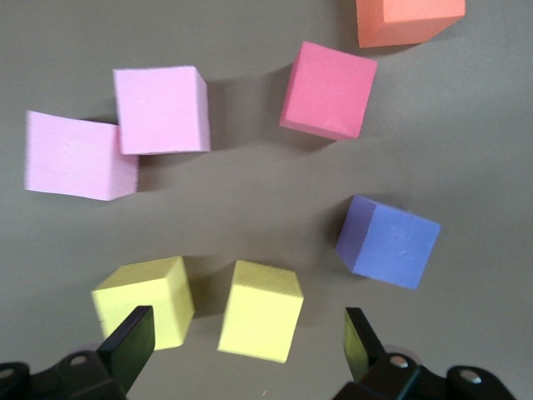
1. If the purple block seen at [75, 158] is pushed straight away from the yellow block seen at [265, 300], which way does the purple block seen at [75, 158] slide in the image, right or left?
Left
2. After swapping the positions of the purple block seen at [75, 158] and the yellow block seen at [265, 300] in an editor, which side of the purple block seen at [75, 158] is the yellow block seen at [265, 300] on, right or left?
Left
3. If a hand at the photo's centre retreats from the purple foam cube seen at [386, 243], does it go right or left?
Left
